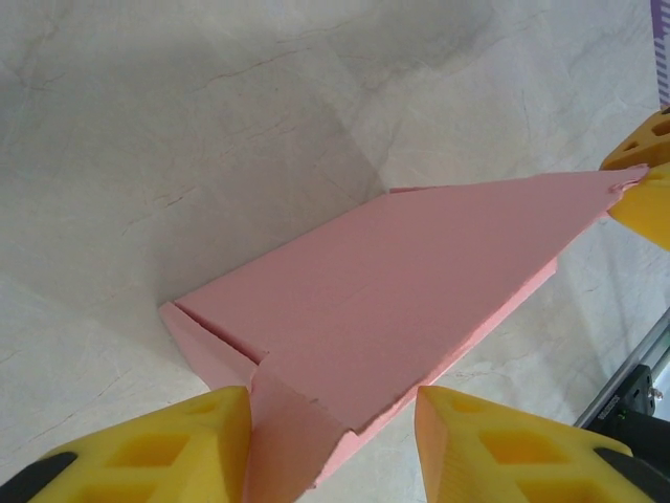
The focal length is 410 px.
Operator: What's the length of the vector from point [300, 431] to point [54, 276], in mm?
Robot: about 134 millimeters
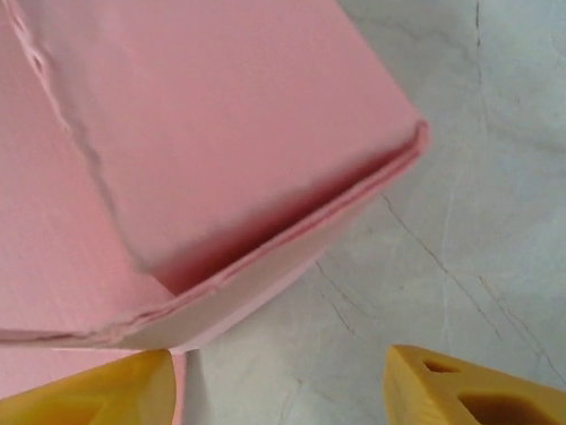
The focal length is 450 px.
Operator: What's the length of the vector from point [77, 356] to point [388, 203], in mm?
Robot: about 118 millimeters
